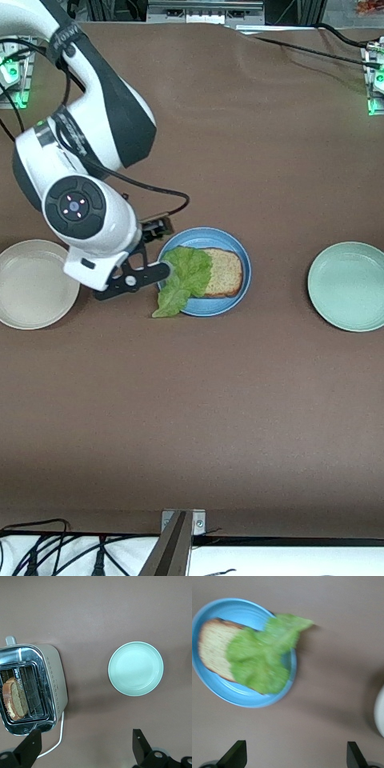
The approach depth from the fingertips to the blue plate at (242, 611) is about 151 millimeters.
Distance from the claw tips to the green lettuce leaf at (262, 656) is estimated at 160 millimeters.
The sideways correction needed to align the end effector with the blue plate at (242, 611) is 103 millimeters left.
